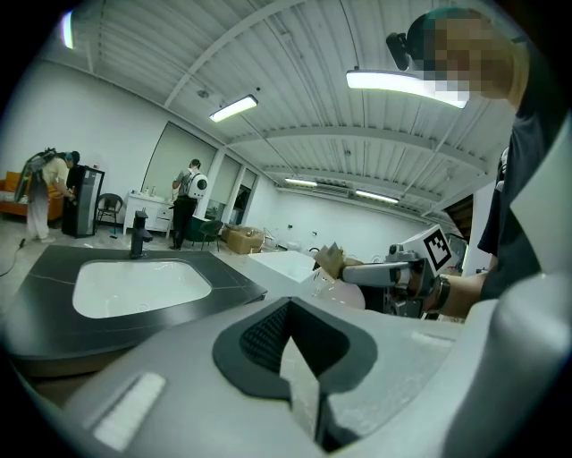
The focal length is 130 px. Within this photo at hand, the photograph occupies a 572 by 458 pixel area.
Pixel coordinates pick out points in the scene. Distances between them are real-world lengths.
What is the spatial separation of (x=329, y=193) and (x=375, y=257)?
2616 millimetres

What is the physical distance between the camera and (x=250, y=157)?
3.934m

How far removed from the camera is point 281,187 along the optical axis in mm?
4984

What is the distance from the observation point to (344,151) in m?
2.467

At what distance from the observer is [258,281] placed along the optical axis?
144.0 centimetres

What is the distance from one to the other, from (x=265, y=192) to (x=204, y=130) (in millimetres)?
2839

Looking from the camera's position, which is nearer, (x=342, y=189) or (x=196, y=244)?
(x=196, y=244)

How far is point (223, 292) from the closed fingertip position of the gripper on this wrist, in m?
0.421

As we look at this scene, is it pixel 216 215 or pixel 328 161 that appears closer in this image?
pixel 328 161

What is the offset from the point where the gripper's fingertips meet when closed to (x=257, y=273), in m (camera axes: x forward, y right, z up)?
(1.338, -0.332, -0.428)

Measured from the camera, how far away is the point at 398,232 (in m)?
3.629

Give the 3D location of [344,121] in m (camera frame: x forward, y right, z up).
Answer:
(1.677, 0.902, 1.709)

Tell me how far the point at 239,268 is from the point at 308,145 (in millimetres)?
2938

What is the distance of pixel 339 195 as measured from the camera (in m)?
4.264

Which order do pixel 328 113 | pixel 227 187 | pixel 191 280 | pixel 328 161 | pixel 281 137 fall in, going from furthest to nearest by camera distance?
pixel 227 187 > pixel 328 161 > pixel 281 137 > pixel 328 113 > pixel 191 280

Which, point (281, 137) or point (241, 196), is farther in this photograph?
point (241, 196)

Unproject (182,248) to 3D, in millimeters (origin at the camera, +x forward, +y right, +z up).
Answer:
(2217, -2009, -349)

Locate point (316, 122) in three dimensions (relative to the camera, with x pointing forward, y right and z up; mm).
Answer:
(1915, 511, 1849)

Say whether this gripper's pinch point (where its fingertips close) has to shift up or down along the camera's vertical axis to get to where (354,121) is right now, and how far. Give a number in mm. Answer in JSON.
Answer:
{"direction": "up", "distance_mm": 1723}

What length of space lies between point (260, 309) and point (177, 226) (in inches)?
109.65

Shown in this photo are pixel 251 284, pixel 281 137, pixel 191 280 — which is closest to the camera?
pixel 191 280

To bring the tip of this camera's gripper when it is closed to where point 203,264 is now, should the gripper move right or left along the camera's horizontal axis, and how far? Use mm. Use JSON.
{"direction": "left", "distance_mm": 404}

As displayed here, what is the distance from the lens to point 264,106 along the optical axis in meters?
1.811

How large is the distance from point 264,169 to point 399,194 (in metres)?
4.225

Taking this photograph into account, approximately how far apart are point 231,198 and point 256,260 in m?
3.344

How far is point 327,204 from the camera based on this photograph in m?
4.575

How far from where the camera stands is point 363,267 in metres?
0.168
